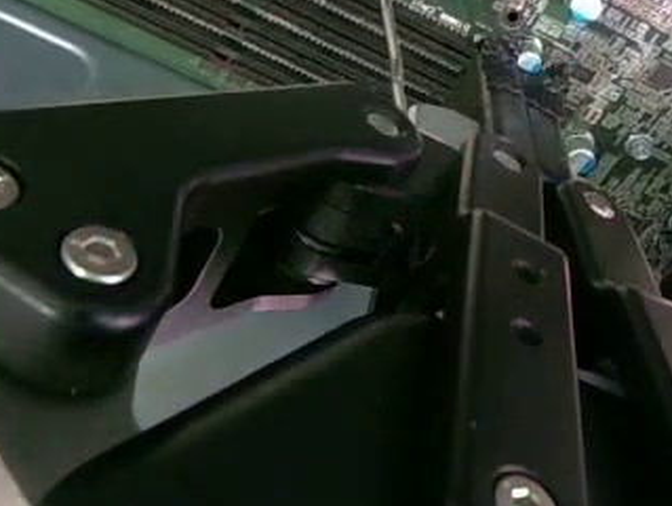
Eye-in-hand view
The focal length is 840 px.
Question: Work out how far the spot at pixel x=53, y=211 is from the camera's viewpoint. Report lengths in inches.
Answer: about 3.0 inches

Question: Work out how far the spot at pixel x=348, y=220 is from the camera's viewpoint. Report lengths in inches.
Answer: about 4.2 inches

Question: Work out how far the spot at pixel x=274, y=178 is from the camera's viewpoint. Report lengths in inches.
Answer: about 3.8 inches

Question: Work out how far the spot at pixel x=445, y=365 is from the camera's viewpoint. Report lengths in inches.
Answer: about 3.1 inches

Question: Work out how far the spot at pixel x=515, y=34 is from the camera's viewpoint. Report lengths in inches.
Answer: about 8.1 inches

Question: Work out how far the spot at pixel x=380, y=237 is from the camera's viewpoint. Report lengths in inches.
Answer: about 4.4 inches

